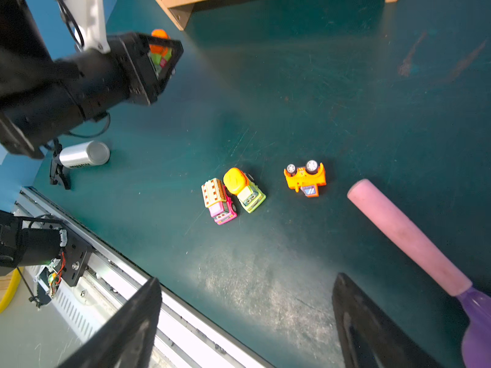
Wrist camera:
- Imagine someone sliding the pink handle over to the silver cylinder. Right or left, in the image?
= left
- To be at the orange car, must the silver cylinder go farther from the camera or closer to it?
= closer
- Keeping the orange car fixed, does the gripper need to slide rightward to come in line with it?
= Yep.
